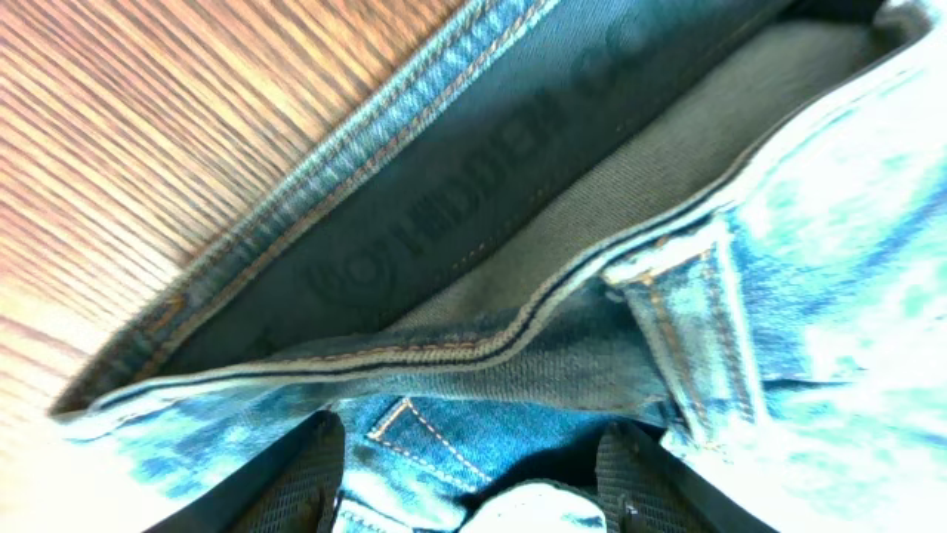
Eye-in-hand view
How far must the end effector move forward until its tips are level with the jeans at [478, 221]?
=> Close to 2.8 cm.
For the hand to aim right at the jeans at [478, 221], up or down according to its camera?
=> It's up.
